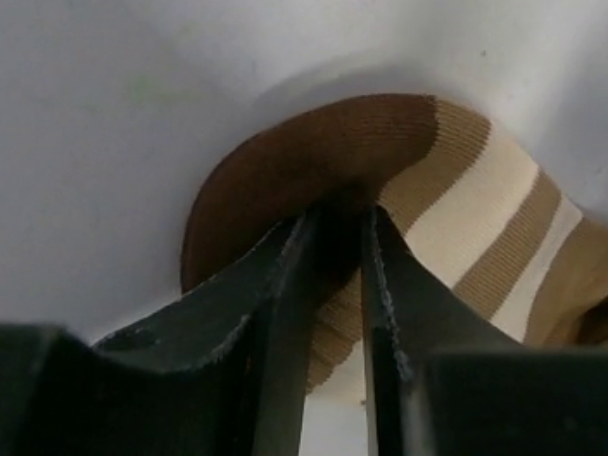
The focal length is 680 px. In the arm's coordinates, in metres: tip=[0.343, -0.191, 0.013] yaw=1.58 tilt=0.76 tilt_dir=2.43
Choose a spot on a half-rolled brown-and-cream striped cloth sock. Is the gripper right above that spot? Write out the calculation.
Half-rolled brown-and-cream striped cloth sock: pixel (560, 280)
Spot straight below the gripper: (332, 214)
Offset right in the picture ~ 0.081 m
Offset up in the picture ~ -0.044 m
Picture right, in the arm's axes = (cos(yaw), sin(yaw)) = (cos(1.58), sin(1.58)) = (-0.009, 1.000)
Picture up, in the arm's axes = (-sin(yaw), cos(yaw)) = (-1.000, -0.009)
Move = offset right * picture right + offset up * picture up = 0.081 * (-0.009, 1.000) + (-0.044) * (-1.000, -0.009) = (0.043, 0.081) m
Target = tip + move = (0.343, -0.191) + (0.043, 0.081) = (0.386, -0.110) m
Distance to move = sqrt(0.043**2 + 0.081**2) = 0.092 m
Lined up (within 0.02 m)? 0.092 >= 0.02, so no
